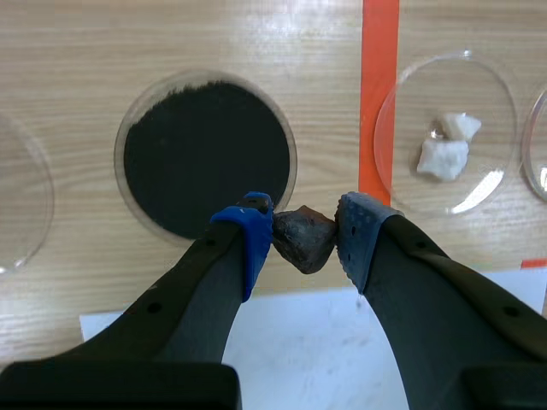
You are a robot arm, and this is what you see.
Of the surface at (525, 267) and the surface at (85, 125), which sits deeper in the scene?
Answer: The surface at (525, 267).
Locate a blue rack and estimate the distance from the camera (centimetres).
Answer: I don't see any blue rack in this image.
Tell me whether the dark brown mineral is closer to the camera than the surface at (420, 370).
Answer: No.
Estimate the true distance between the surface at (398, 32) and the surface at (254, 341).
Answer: 19.5cm.
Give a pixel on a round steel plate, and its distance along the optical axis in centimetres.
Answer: I'd need a view that shows the round steel plate, and this one doesn't.
